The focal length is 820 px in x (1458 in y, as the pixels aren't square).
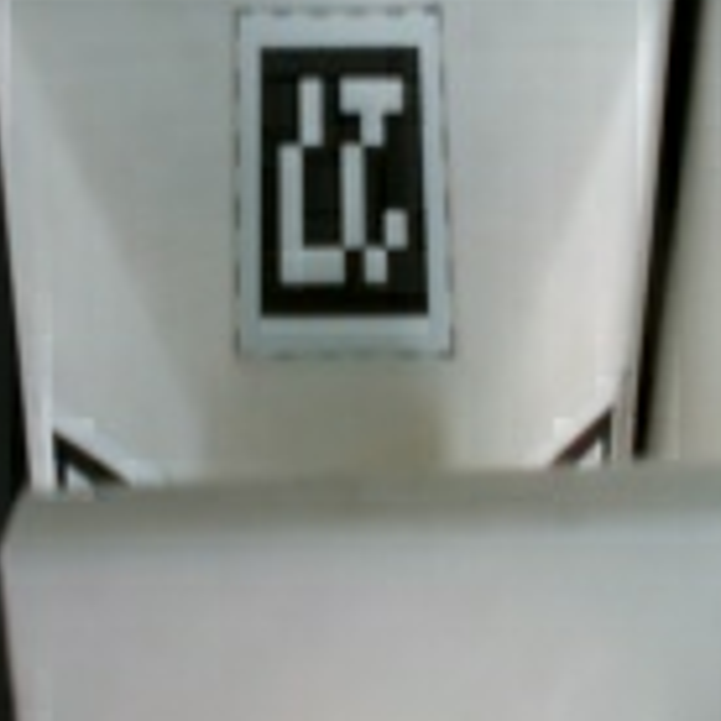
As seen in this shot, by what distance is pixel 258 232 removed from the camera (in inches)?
4.24

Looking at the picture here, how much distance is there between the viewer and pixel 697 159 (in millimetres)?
118

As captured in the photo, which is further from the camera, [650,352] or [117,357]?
[650,352]

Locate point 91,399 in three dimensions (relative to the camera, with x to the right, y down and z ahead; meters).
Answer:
(-0.036, 0.003, 0.108)

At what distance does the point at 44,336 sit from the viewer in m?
0.11

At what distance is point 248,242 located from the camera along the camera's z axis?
10.8 cm

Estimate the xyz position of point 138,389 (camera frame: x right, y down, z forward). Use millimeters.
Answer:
(-29, 2, 108)

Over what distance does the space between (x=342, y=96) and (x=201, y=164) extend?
1.9 centimetres

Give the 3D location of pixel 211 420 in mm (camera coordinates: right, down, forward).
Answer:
(-20, 4, 108)

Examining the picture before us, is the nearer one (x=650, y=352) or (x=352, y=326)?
(x=352, y=326)

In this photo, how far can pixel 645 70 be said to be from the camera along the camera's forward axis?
0.380 ft

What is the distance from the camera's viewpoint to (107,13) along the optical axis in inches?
4.12

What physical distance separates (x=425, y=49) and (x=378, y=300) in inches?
0.76

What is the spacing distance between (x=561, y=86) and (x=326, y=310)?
0.04 metres

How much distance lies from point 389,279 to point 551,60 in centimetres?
2.7

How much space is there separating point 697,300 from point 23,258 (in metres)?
0.09

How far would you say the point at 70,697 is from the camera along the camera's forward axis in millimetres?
77

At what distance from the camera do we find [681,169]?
0.401 ft

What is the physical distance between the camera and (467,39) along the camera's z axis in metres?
0.11

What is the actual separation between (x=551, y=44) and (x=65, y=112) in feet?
0.21

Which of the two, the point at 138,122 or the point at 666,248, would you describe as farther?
the point at 666,248
